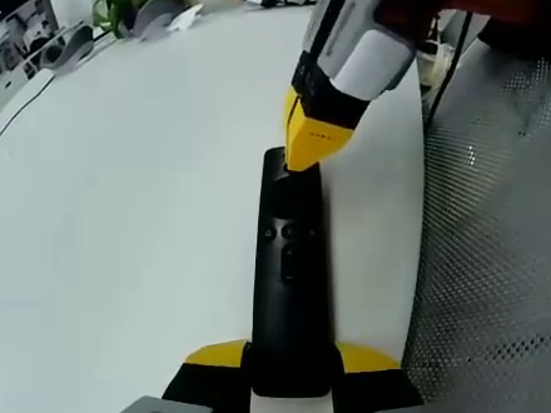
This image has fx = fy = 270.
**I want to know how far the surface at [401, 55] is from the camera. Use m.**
0.073 meters

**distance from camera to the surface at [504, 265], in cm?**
9.0 centimeters

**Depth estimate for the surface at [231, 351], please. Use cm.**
9.4 centimeters

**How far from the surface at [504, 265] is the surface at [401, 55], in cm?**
10.7 centimeters

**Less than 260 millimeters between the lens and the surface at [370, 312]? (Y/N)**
Y

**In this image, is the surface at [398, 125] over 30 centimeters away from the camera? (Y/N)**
N

